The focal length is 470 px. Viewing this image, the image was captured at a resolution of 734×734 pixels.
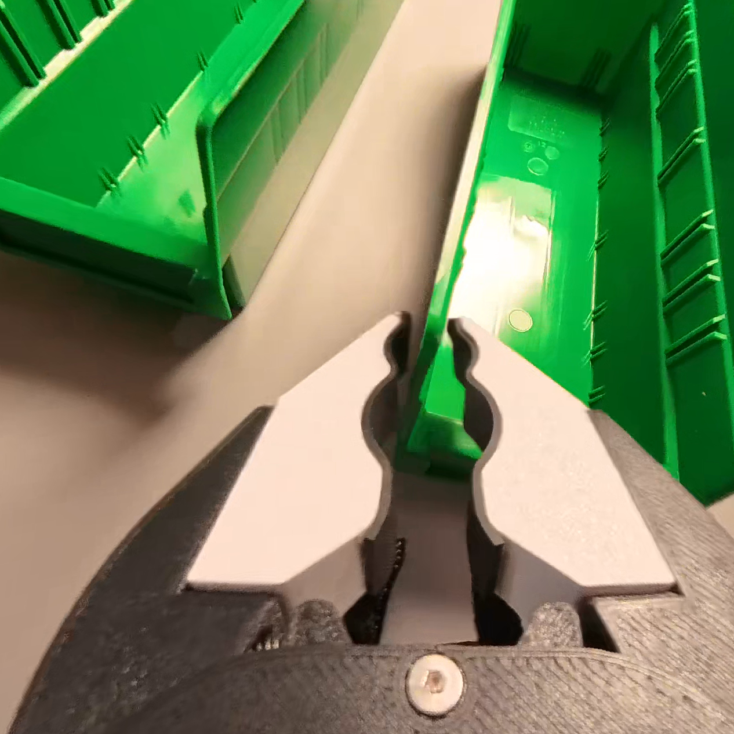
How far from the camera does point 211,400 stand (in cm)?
20.0

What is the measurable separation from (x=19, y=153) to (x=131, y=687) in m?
0.20

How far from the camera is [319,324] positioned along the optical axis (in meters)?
0.22

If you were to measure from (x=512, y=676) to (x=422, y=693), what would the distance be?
0.034ft

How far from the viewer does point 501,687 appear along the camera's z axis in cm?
4.9

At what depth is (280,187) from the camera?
0.644 ft

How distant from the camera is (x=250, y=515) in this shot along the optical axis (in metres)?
0.08

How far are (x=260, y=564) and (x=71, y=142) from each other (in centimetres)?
20.9

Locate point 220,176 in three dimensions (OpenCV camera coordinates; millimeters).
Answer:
(-39, -53, 137)

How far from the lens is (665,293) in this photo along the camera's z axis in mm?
172

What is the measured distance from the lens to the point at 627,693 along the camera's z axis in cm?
4.7

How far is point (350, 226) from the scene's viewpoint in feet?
0.78

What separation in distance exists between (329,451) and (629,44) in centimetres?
32.0

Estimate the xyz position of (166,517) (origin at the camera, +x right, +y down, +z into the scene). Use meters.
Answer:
(-0.030, 0.023, 0.078)

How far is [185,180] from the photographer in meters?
0.24

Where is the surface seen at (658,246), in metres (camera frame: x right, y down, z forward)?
(0.125, -0.051, 0.182)
